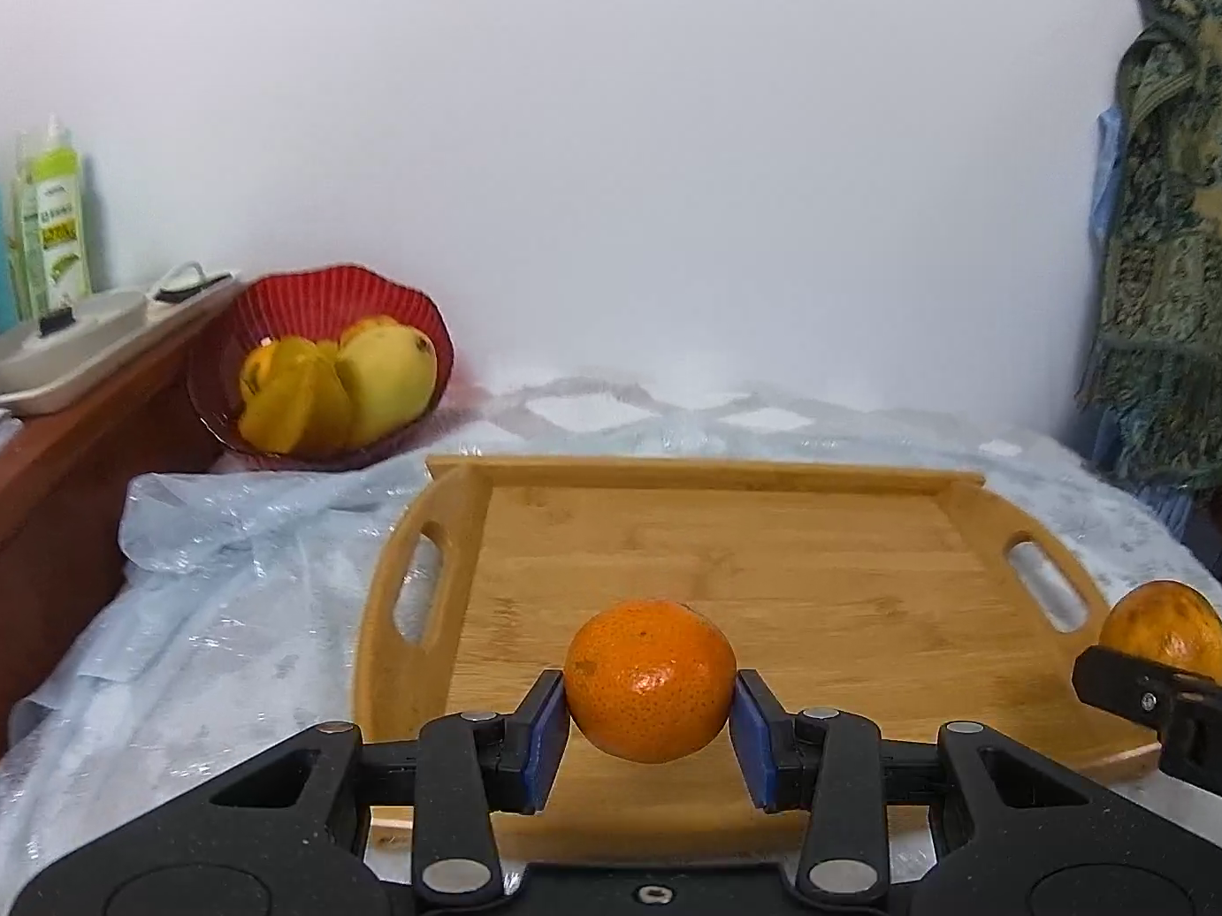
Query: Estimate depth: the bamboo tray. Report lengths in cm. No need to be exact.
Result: 34 centimeters
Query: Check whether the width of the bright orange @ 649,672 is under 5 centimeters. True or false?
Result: True
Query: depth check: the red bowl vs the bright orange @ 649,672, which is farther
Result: The red bowl
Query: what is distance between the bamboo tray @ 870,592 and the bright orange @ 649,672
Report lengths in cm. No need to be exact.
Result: 24 centimeters
